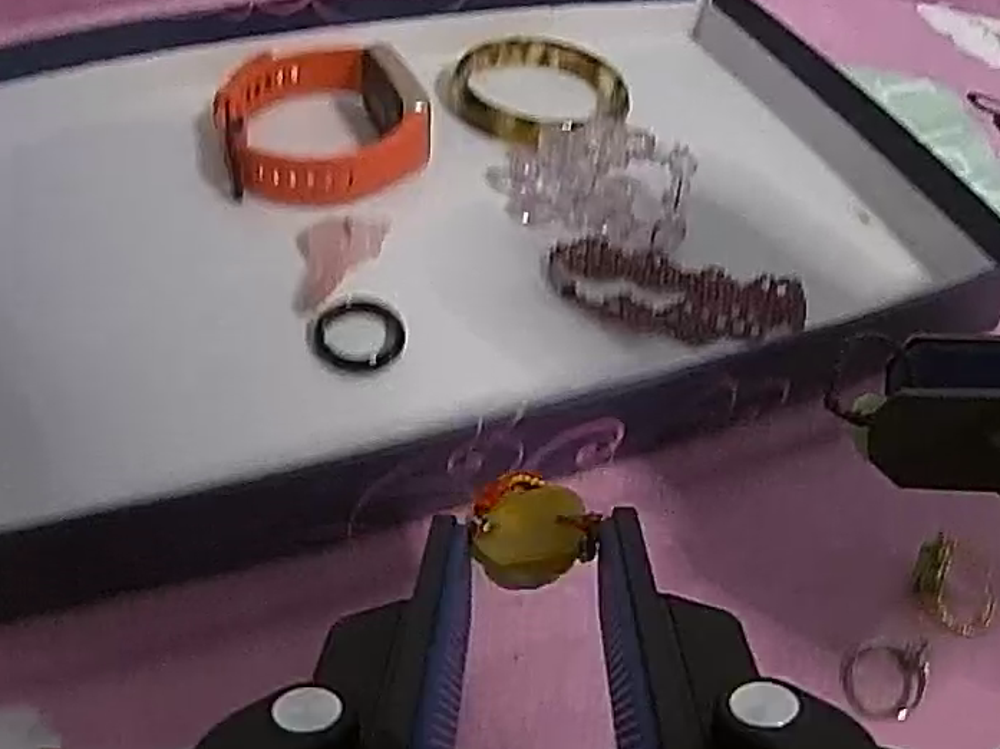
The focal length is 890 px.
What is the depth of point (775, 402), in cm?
21.1
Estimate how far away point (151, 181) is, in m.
0.241
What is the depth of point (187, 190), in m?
0.241
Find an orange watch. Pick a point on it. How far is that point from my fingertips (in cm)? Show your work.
Where the fingertips would meet: pixel (526, 546), depth ~ 13.1 cm
Orange watch: pixel (395, 105), depth ~ 25.7 cm
Ahead = object depth - fingertip depth = 25.7 - 13.1 = 12.6 cm
Right of the fingertips ~ -3.9 cm
Down from the fingertips ~ -9.8 cm
Distance = sqrt(ahead**2 + right**2 + down**2) = sqrt(12.6**2 + (-3.9)**2 + (-9.8)**2) = 16.4 cm
